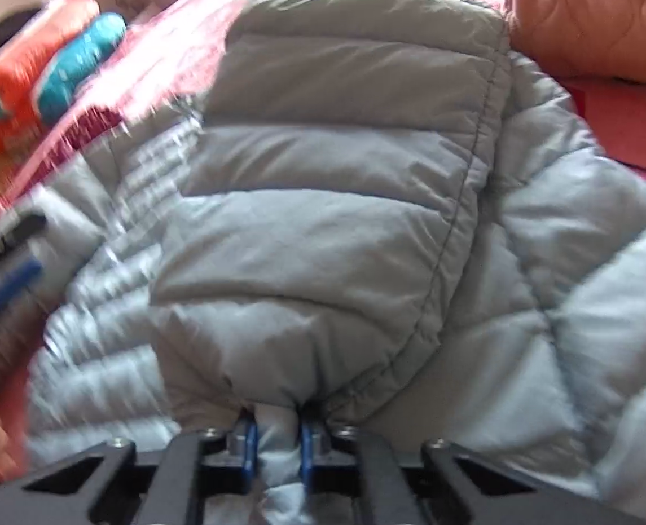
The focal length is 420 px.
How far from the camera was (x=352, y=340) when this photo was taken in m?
0.114

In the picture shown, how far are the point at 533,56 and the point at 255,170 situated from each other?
0.174 meters

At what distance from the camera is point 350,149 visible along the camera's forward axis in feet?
0.465

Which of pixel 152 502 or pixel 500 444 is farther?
pixel 500 444

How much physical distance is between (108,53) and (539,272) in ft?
4.989

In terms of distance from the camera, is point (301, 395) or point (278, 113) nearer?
point (301, 395)

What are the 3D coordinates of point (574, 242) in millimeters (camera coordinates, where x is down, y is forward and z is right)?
(-9, 128, 87)

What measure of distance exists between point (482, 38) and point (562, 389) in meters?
0.133

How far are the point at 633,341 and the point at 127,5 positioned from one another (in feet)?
8.465

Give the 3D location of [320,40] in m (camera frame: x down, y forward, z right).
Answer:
(-0.089, 0.153, 0.001)

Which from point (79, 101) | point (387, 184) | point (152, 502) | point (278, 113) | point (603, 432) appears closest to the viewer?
point (152, 502)

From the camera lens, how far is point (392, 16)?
14.8 cm

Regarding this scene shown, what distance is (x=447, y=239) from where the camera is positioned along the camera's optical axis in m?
0.128

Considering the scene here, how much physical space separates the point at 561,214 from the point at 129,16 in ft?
8.286

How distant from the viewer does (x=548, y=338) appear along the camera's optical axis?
0.122 m

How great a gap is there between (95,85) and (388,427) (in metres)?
1.328

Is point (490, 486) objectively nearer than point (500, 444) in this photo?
Yes

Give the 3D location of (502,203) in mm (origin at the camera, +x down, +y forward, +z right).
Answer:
(-25, 158, 72)

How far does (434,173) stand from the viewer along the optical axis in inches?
5.25

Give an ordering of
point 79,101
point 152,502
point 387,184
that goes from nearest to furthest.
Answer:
1. point 152,502
2. point 387,184
3. point 79,101

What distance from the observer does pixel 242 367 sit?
109 millimetres

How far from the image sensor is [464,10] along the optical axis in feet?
0.478

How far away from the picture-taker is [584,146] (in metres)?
0.146
